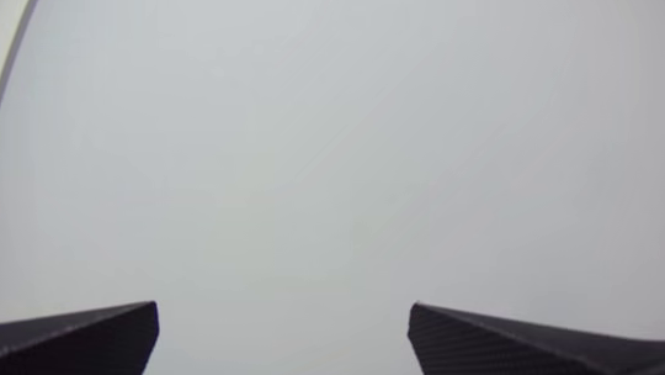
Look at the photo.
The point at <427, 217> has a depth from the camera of 52.8 cm.
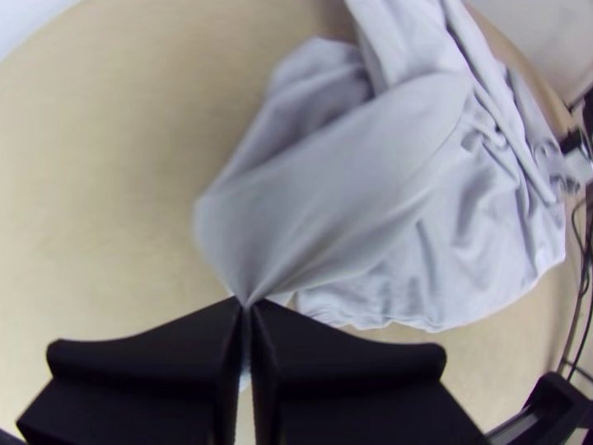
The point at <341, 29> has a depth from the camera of 24.8 cm.
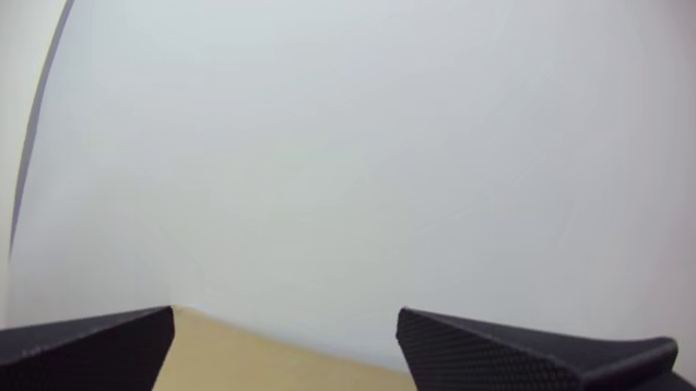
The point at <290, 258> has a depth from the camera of 56.8 cm.
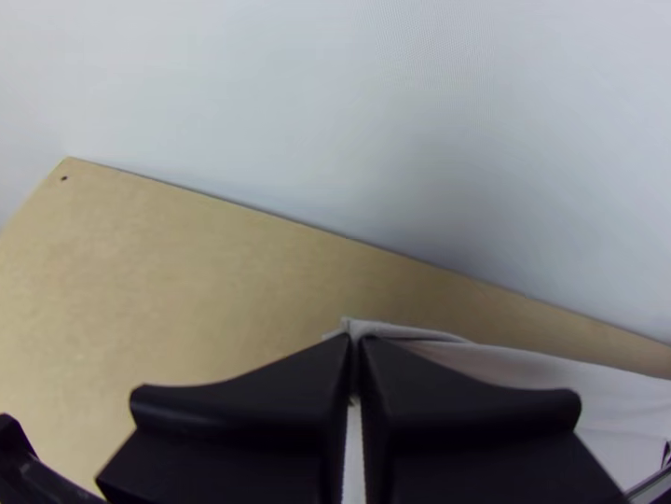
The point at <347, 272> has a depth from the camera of 22.3 cm.
